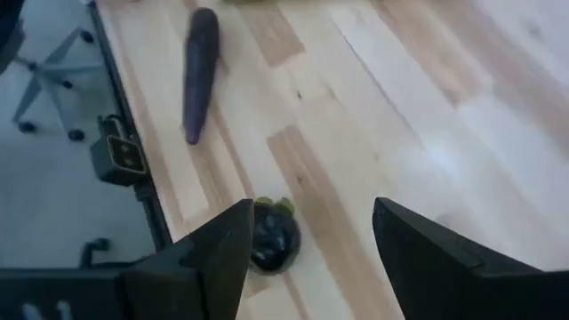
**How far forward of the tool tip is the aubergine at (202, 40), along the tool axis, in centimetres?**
roughly 26.6cm

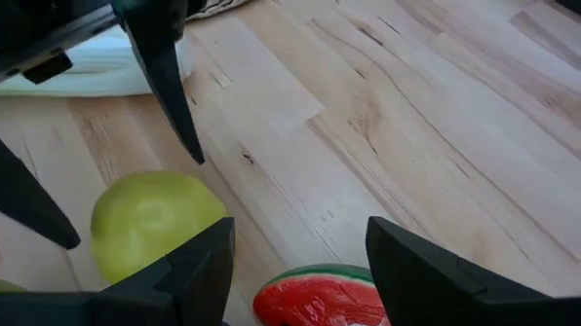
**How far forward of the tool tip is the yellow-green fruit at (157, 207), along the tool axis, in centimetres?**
roughly 4.8cm

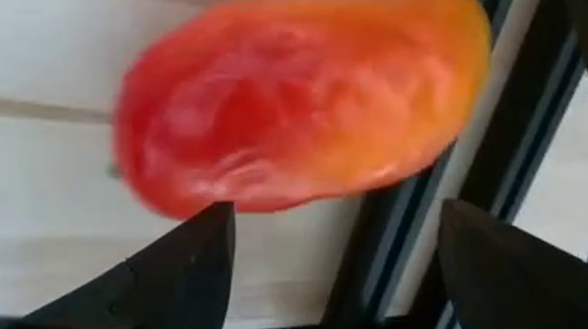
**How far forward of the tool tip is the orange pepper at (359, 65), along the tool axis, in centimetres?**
roughly 4.1cm

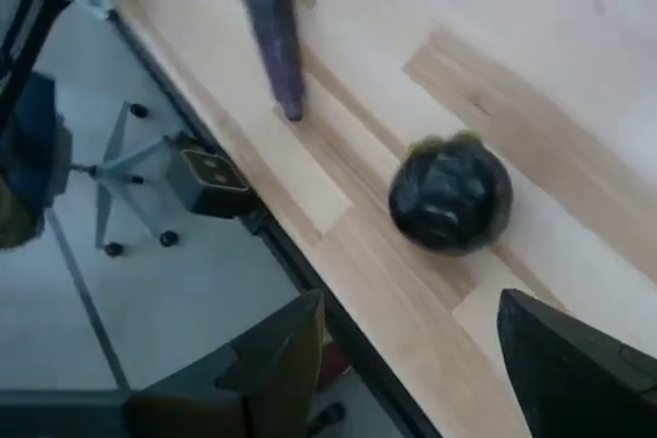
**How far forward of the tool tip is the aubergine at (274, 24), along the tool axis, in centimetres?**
roughly 24.8cm

